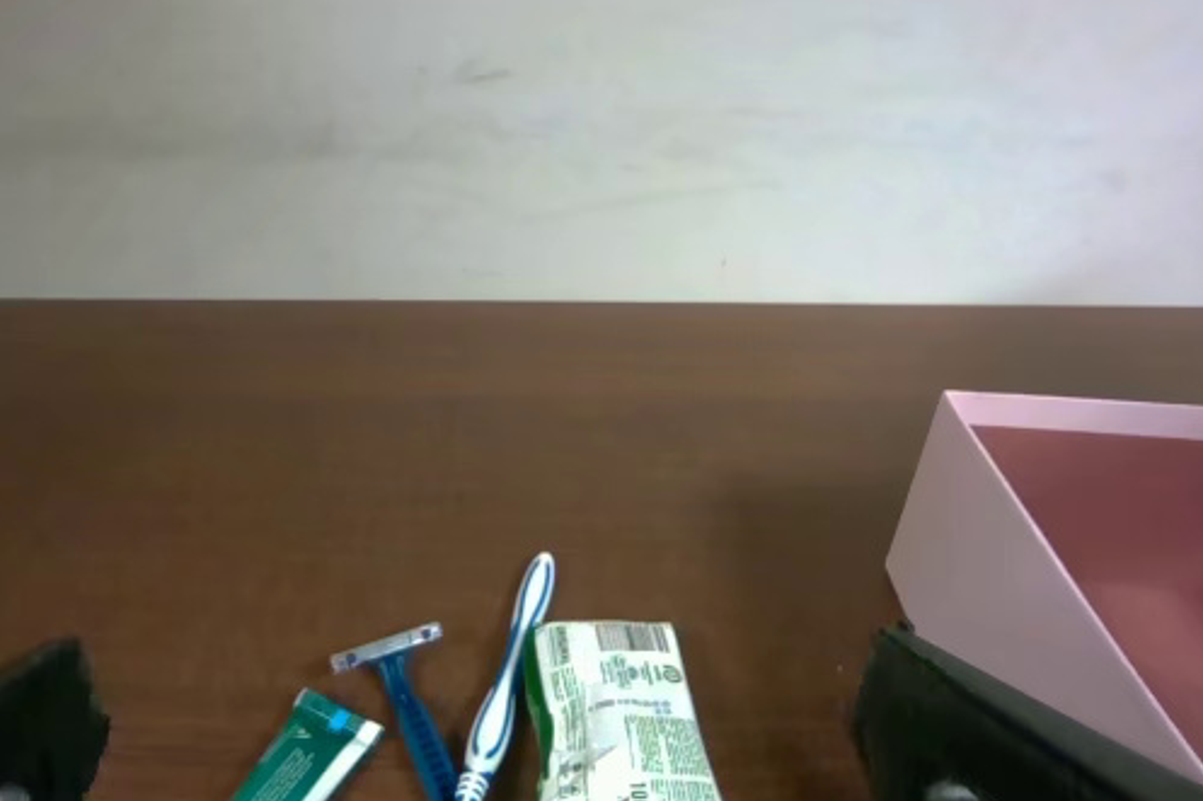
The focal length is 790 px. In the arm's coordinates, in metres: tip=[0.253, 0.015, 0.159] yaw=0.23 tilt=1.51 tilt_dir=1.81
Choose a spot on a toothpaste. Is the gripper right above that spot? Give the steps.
Toothpaste: at (301, 770)
Going straight down, the gripper lands: below the picture
Gap right in the picture: about -0.064 m
Gap up in the picture: about 0.100 m
Picture right, in the arm's axes = (cos(yaw), sin(yaw)) = (cos(0.23), sin(0.23)) = (0.974, 0.228)
Picture up, in the arm's axes = (-sin(yaw), cos(yaw)) = (-0.228, 0.974)
Move = gap right * picture right + gap up * picture up = -0.064 * (0.974, 0.228) + 0.100 * (-0.228, 0.974) = (-0.085, 0.083) m
Goal = tip + move = (0.253, 0.015) + (-0.085, 0.083) = (0.168, 0.098) m
Length of the move = sqrt((-0.085)^2 + 0.083^2) = 0.119 m
Lined up (within 0.02 m)? 0.119 >= 0.02, so no
